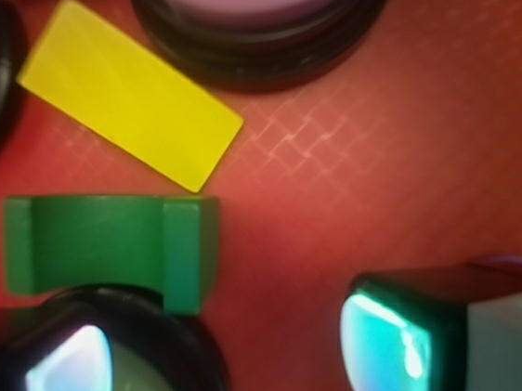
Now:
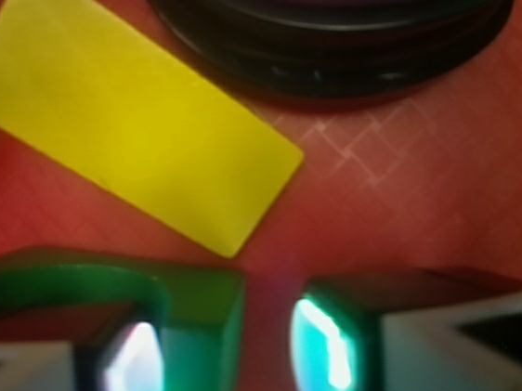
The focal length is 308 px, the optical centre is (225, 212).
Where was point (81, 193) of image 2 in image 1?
[92, 155]
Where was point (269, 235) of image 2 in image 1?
[223, 176]
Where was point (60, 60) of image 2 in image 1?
[87, 59]
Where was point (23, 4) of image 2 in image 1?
[64, 23]
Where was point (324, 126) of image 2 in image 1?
[256, 103]
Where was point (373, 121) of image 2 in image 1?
[288, 98]
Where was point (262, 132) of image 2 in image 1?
[215, 105]
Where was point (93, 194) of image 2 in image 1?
[101, 155]
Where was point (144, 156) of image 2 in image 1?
[139, 120]
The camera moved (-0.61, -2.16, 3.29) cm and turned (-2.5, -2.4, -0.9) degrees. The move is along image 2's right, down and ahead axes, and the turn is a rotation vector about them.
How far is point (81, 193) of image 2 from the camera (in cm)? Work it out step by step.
Same point in image 1: (92, 155)
Lens distortion: small
Without the rotation = (92, 155) rotated by (2.5, 2.4, 0.9) degrees = (107, 140)
Shift in y = 140 - 193 = -53 px
Pixels from centre = 140 - 212 = -72 px
Depth = (focal length * move down - pixels from centre * move ahead) / shift = (308 * (-2.16) - (-72) * 3.29) / (-53) = (-665.28 - (-236.88)) / (-53) = -428.4 / (-53) = 8.1 cm
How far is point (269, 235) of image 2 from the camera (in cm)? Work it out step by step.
Same point in image 1: (223, 176)
Lens distortion: small
Without the rotation = (223, 176) rotated by (2.5, 2.4, 0.9) degrees = (237, 162)
Shift in y = 162 - 235 = -73 px
Pixels from centre = 162 - 212 = -50 px
Depth = (focal length * move down - pixels from centre * move ahead) / shift = (308 * (-2.16) - (-50) * 3.29) / (-73) = (-665.28 - (-164.5)) / (-73) = -500.78 / (-73) = 6.9 cm
